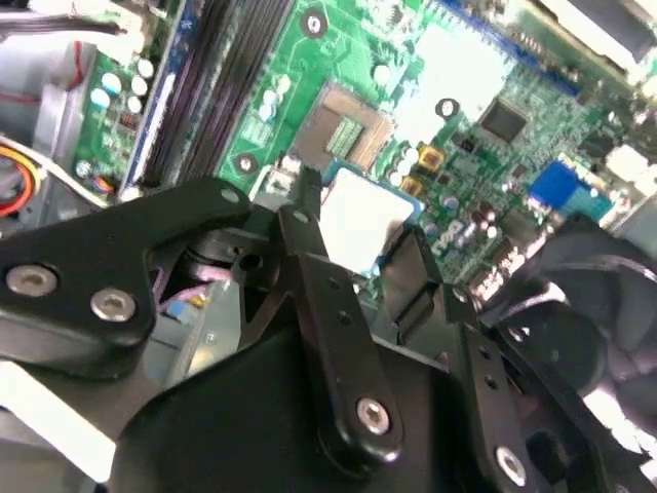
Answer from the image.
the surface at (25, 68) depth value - 19.8 centimetres
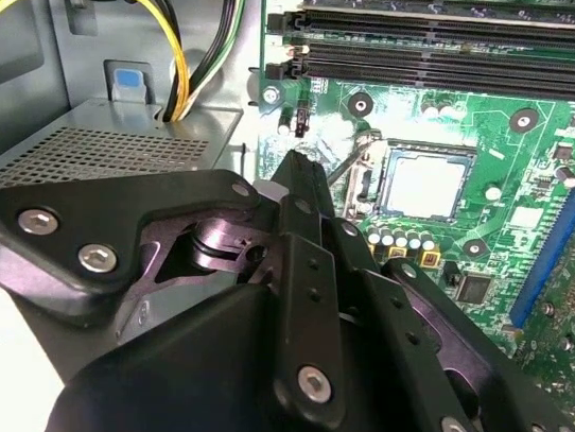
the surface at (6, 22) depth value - 17.2 centimetres
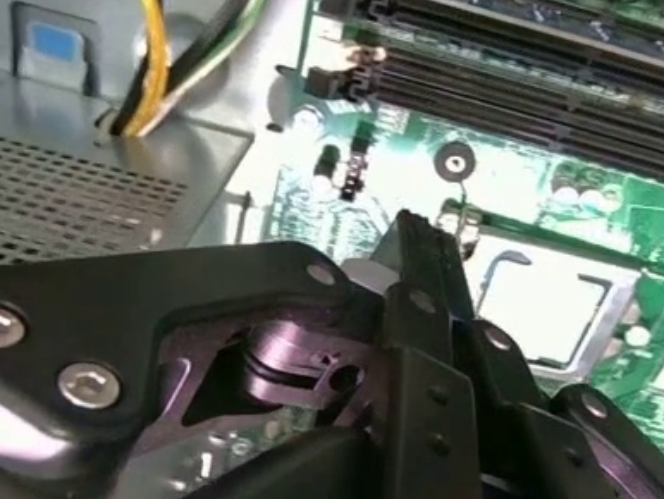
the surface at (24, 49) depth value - 20.7 centimetres
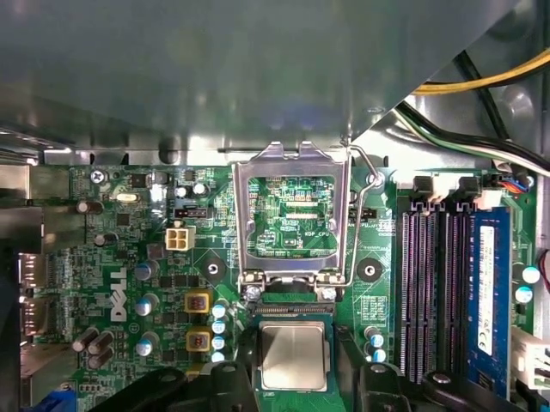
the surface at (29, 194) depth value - 13.8 centimetres
